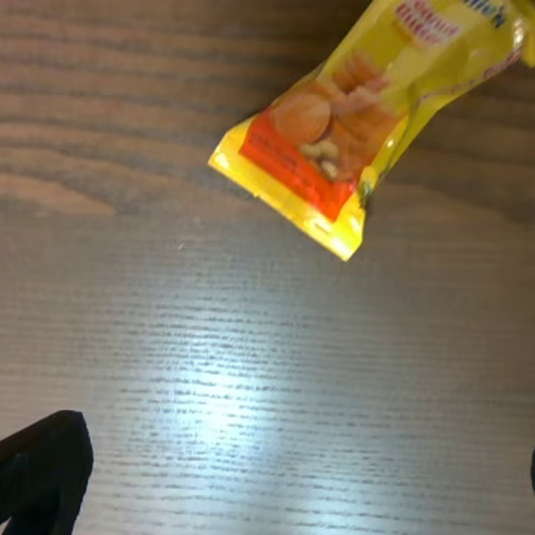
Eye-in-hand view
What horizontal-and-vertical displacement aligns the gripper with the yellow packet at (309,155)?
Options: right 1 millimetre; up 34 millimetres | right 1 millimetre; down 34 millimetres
right 1 millimetre; up 34 millimetres
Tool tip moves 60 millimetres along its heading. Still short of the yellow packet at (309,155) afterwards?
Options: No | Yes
Yes
